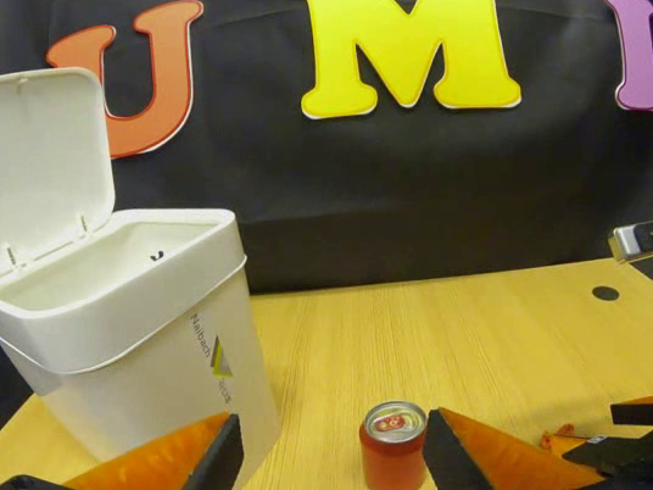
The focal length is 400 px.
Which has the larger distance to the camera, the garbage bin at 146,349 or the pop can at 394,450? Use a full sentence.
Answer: Of the garbage bin at 146,349 and the pop can at 394,450, the one farther from the camera is the pop can.
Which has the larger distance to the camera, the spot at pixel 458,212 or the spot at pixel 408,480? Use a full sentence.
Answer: Of the spot at pixel 458,212 and the spot at pixel 408,480, the one farther from the camera is the spot at pixel 458,212.
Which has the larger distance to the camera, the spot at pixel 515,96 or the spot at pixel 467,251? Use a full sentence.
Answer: Of the spot at pixel 515,96 and the spot at pixel 467,251, the one farther from the camera is the spot at pixel 467,251.
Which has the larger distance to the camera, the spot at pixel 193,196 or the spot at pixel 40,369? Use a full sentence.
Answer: Of the spot at pixel 193,196 and the spot at pixel 40,369, the one farther from the camera is the spot at pixel 193,196.
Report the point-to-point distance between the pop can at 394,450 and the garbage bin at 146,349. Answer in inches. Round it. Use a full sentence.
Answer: The distance separating the pop can at 394,450 and the garbage bin at 146,349 is roughly 8 in.
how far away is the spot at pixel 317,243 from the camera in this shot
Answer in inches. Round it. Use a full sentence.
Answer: Along the camera's viewing axis, the spot at pixel 317,243 is 25 in out.
